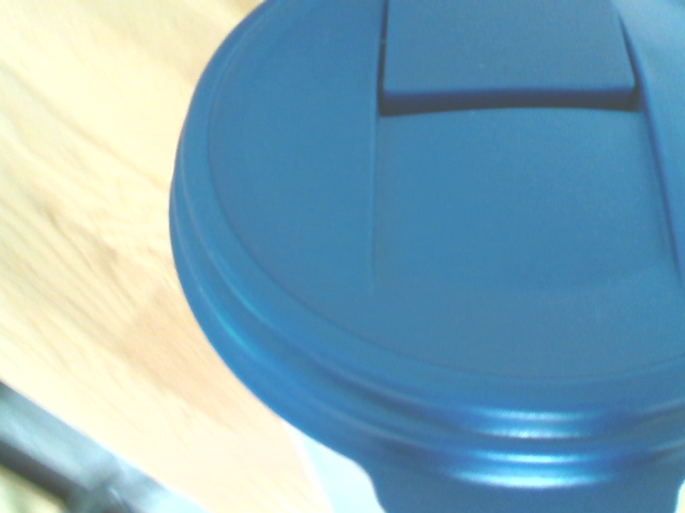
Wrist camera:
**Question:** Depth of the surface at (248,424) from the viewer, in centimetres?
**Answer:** Around 41.4 cm.

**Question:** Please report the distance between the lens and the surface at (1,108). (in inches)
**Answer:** Around 14.8 in.

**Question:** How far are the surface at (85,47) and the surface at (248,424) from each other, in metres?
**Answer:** Around 0.248 m.

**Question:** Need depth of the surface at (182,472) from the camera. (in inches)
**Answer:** Around 16.3 in.

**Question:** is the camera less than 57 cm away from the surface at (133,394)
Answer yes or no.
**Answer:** Yes.

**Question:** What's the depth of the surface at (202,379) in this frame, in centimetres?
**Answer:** Around 40.8 cm.

